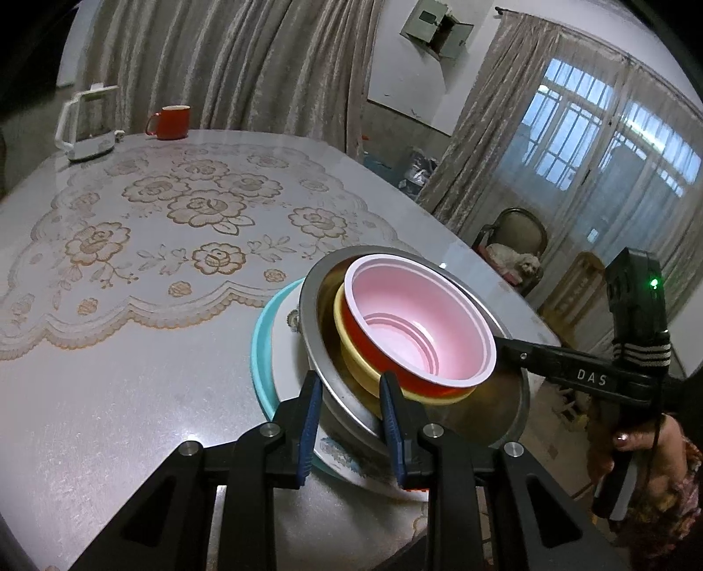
steel bowl pixel: (321, 369)
nested pink bowl (x, y): (418, 325)
the table @ (132, 374) range from camera (centimetres): 14
the red mug z-depth (centimetres): 44
